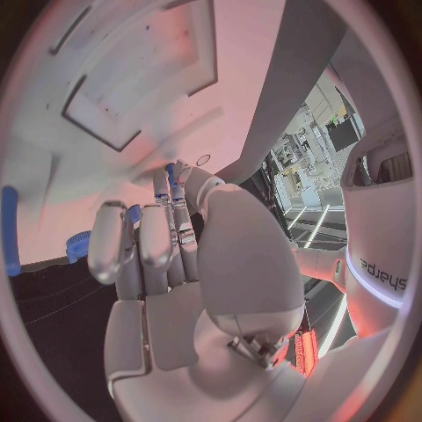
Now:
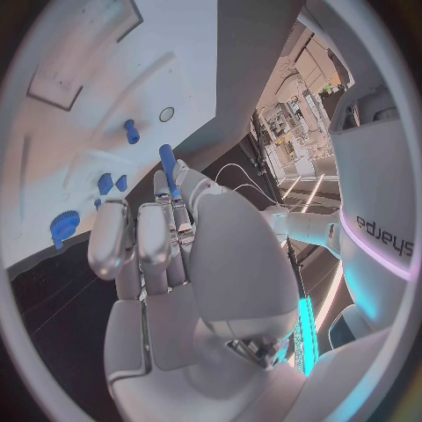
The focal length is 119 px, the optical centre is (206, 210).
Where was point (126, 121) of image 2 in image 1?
[167, 164]
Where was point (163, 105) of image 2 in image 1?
[202, 153]
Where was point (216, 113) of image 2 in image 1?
[241, 155]
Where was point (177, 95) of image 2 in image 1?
[215, 144]
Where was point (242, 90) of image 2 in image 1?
[265, 137]
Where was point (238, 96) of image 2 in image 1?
[261, 141]
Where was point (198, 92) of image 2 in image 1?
[231, 141]
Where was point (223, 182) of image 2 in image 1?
hidden
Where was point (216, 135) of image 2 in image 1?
[234, 173]
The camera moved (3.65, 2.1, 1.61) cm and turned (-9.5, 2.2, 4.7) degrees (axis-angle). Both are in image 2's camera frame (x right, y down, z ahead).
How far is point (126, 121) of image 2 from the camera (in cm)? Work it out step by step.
Match in image 1: (167, 164)
Lens distortion: too large to triangulate
Estimated depth ≈ 10.1 cm
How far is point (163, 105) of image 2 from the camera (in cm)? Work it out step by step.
Match in image 1: (202, 153)
Lens distortion: too large to triangulate
Estimated depth ≈ 12.1 cm
